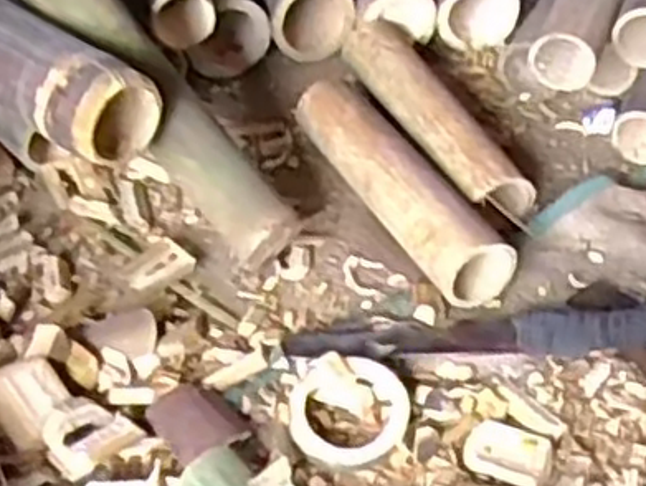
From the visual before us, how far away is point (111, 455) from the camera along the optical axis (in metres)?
0.605

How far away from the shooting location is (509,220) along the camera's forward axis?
0.727 meters

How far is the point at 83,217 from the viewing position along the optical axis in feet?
2.491

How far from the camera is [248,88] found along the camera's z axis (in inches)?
34.36

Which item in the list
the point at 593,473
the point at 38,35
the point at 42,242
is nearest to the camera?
the point at 593,473

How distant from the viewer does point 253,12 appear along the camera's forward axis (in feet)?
2.803

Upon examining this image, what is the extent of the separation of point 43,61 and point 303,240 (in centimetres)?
21.6

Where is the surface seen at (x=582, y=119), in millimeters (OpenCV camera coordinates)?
(221, -105, 851)

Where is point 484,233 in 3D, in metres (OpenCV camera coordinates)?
(0.109, -0.006, 0.683)

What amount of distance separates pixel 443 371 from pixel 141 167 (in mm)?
295

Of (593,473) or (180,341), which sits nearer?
(593,473)

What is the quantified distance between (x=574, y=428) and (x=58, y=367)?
32.0cm

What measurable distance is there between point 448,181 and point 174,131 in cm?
19.5

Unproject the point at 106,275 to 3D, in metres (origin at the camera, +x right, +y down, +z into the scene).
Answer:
(-0.149, 0.022, 0.725)

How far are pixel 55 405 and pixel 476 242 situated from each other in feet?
0.918

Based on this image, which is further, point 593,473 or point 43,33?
point 43,33

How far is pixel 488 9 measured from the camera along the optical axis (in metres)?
0.891

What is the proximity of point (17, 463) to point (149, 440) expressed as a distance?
0.075 metres

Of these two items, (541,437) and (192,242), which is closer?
(541,437)

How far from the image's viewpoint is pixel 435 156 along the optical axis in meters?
0.755

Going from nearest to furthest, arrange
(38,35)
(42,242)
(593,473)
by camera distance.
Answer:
(593,473), (38,35), (42,242)

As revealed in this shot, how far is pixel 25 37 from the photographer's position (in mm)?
665

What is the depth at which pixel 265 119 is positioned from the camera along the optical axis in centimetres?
84.4
